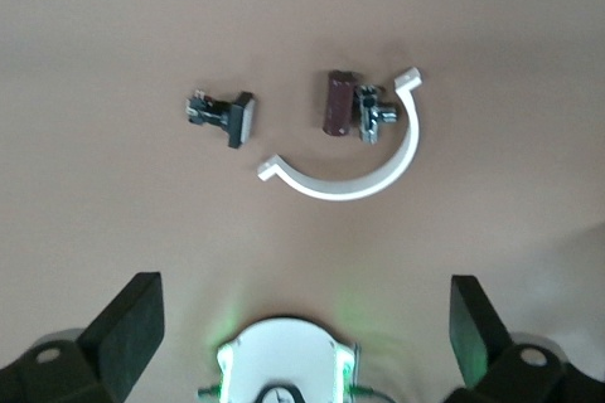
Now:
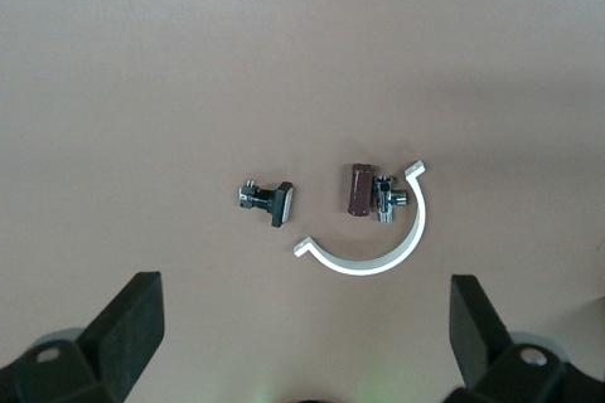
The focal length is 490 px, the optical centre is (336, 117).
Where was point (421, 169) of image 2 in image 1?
[416, 80]
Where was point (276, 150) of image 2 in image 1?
[230, 52]
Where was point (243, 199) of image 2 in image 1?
[192, 114]
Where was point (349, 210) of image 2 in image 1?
[325, 129]
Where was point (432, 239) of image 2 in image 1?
[425, 159]
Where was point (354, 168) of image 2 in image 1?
[331, 77]
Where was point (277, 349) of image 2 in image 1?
[246, 268]
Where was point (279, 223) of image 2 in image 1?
[237, 144]
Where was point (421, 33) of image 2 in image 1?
out of view
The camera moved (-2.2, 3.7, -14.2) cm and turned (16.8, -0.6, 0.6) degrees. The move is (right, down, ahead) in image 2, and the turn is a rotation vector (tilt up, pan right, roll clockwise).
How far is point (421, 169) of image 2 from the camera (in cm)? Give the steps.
In image 1: (416, 80)
Lens distortion: small
Corrected for the turn = (416, 80) rotated by (-16.8, 0.6, -0.6) degrees = (423, 225)
Disparity in y = 225 - 169 = 56 px
Pixels from centre = 225 - 117 = 108 px
Depth = (focal length · move down - pixels from centre · move ahead) / disparity = (490 · 3.7 - 108 · (-14.2)) / 56 = (1813 - (-1533.6)) / 56 = 3346.6 / 56 = 59.8 cm
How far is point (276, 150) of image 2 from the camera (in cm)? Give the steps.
In image 1: (230, 52)
Lens distortion: small
Corrected for the turn = (230, 52) rotated by (-16.8, 0.6, -0.6) degrees = (235, 198)
Disparity in y = 198 - 150 = 48 px
Pixels from centre = 198 - 117 = 81 px
Depth = (focal length · move down - pixels from centre · move ahead) / disparity = (490 · 3.7 - 81 · (-14.2)) / 48 = (1813 - (-1150.2)) / 48 = 2963.2 / 48 = 61.7 cm
